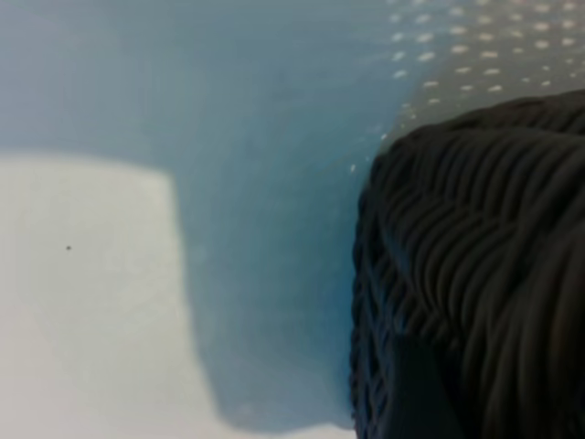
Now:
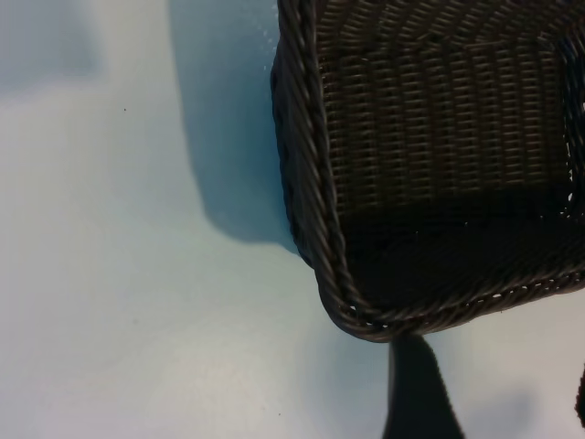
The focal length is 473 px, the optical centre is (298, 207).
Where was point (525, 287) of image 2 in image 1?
out of view
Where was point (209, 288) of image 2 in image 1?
out of view
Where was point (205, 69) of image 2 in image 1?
out of view
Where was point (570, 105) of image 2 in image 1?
out of view
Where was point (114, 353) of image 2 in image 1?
out of view
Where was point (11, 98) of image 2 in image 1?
out of view
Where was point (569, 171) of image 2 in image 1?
out of view
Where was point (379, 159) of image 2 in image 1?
out of view
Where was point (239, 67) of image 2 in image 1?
out of view
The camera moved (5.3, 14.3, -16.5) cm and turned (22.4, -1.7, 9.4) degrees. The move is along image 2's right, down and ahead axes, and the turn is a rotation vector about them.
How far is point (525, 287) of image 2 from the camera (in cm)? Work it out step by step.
Same point in image 1: out of view, so can't triangulate
Depth: about 17.9 cm
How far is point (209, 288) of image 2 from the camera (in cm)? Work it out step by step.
Same point in image 1: out of view, so can't triangulate
Depth: about 18.7 cm
